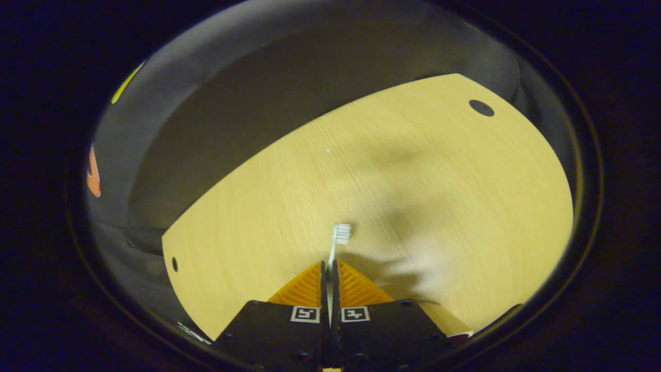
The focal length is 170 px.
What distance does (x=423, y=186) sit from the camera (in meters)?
0.163

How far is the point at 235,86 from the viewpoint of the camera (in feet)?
0.411

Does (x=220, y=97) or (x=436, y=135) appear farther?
(x=436, y=135)

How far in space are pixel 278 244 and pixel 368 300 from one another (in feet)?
0.457

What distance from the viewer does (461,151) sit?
0.523 ft

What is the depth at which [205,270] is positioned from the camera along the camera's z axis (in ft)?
0.674

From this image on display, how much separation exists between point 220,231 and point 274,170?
153 millimetres

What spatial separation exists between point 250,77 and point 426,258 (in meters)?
0.287

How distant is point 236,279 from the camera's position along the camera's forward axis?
18.2 centimetres

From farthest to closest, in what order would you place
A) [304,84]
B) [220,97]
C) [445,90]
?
[445,90] > [304,84] > [220,97]

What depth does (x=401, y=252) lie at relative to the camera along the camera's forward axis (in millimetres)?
145

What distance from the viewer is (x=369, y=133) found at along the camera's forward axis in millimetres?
212

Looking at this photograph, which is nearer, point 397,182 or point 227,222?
point 397,182

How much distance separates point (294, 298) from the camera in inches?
3.26

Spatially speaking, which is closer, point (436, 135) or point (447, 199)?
point (447, 199)

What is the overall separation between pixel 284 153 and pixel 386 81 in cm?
22.1

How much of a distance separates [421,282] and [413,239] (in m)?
0.055

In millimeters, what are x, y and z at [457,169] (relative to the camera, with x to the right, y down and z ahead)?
(150, -28, 155)

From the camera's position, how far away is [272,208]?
0.688ft

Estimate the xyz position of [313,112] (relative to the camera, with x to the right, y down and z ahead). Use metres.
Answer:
(-0.028, -0.135, 0.228)

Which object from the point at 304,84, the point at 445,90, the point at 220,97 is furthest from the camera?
the point at 445,90

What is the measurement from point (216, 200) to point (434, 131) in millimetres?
383

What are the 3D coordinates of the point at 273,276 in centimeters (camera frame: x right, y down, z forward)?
(-7.2, 12.2, 17.0)
